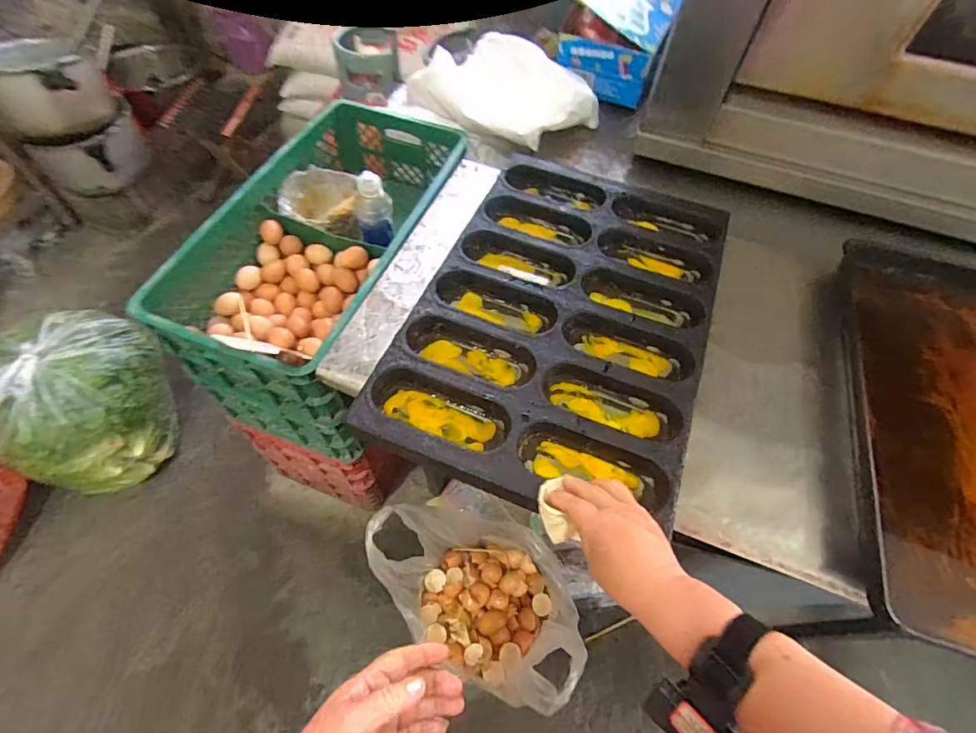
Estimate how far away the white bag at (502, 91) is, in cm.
100.5
